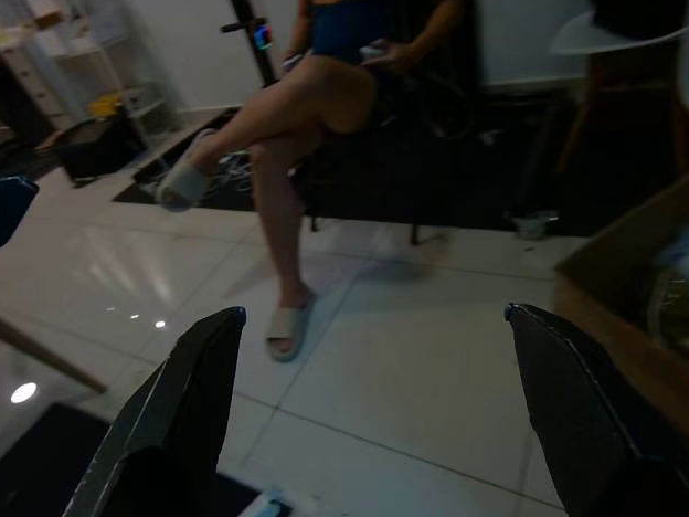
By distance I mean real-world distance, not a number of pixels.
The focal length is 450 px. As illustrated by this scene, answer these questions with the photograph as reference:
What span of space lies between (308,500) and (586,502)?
886 mm

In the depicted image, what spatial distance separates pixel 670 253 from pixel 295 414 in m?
0.772

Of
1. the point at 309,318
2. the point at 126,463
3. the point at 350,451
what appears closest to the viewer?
the point at 126,463

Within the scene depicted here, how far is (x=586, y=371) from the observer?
79mm

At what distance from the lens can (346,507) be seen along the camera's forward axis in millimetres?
828

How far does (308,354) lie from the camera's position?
1.148 m

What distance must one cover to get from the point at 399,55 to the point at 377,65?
67 mm

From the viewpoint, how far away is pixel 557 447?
8.5cm

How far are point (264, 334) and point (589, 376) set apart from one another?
121.3cm

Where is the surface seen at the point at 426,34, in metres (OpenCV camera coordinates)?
(0.215, -0.586, 1.179)

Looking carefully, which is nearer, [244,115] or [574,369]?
[574,369]

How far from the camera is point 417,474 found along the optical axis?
0.848 metres

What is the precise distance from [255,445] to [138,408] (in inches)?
38.89

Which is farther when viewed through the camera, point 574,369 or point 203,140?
point 203,140

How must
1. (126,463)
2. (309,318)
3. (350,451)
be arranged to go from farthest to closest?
(309,318) → (350,451) → (126,463)

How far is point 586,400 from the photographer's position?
77mm

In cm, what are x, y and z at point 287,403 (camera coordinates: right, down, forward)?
(-13.1, 33.2, 104.2)

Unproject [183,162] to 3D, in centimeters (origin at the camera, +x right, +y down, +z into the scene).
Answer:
(-42.5, -25.3, 119.2)

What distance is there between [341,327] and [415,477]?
43.4 centimetres

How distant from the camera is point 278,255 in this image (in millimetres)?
1198

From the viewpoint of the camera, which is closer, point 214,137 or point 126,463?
point 126,463

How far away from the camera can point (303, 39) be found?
1379 mm

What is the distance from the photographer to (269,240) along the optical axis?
1.184 metres
